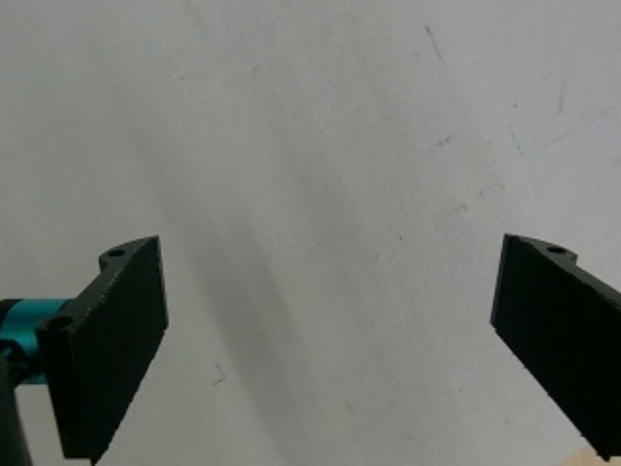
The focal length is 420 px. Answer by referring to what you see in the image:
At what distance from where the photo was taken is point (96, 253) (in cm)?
15.2

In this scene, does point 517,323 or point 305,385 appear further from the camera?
point 305,385

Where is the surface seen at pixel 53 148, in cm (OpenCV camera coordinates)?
(-9.5, -3.1, 14.9)

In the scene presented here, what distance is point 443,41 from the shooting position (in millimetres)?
171

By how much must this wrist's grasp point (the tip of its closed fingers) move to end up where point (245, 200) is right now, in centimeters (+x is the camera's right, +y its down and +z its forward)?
(-2.7, -1.9, 4.7)

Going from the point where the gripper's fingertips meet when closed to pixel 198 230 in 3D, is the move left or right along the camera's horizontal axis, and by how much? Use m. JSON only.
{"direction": "left", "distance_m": 0.044}

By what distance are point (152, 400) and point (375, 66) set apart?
0.154 metres

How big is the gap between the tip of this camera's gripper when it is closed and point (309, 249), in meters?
0.051

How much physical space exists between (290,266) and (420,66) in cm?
9.4

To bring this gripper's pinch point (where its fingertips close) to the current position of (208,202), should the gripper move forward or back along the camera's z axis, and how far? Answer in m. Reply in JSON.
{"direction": "forward", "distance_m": 0.045}

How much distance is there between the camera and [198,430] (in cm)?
15.8

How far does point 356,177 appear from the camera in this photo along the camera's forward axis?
166 millimetres

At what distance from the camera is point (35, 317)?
69mm

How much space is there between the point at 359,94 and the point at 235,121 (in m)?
0.050

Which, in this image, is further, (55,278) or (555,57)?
(555,57)

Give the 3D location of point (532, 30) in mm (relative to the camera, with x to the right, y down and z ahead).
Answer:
(90, -83, 176)

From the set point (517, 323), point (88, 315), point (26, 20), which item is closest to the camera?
point (88, 315)

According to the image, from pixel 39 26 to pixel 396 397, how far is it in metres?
0.195

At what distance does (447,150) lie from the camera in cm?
17.2

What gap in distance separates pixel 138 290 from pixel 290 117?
0.326 ft

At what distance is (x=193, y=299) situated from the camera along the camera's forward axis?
157mm

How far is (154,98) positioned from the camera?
15.4cm

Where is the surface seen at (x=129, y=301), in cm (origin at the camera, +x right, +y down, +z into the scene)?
(-3.5, 1.3, 7.9)

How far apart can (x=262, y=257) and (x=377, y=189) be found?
52 mm

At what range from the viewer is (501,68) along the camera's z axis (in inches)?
6.87

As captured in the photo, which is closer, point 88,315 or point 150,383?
point 88,315

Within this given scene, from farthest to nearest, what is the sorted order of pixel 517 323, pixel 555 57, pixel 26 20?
pixel 555 57 → pixel 26 20 → pixel 517 323
